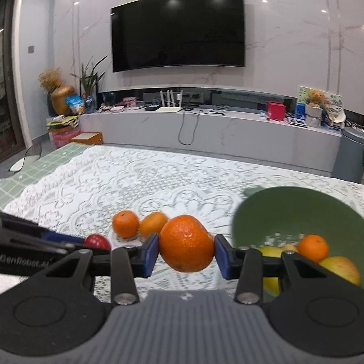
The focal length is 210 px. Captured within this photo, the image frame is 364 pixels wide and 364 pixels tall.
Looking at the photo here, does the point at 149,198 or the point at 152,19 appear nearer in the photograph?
the point at 149,198

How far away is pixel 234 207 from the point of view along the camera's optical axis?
375 mm

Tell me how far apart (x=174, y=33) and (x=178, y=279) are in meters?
1.791

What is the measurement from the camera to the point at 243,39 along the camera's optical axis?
4.185 feet

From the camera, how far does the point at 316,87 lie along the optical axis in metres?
1.317

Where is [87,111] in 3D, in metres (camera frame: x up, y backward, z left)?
(0.739, -1.968, 0.993)

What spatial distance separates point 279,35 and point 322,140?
89.9 cm

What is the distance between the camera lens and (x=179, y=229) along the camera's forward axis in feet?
0.434

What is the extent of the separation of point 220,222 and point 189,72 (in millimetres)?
1648

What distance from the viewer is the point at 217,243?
0.125 metres

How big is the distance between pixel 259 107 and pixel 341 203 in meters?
1.615

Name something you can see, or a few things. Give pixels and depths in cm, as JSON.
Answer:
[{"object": "green bowl", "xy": [330, 207], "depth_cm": 24.7}, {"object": "orange", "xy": [186, 243], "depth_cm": 12.7}]

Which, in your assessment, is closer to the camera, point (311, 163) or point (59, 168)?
point (59, 168)

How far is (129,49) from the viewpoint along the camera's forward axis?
1604 mm

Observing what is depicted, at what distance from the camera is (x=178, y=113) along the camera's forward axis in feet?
5.239

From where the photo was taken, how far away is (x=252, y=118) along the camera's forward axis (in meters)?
1.467

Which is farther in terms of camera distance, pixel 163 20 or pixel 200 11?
pixel 163 20

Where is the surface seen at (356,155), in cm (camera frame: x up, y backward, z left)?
(18.5, -100.9, -113.4)
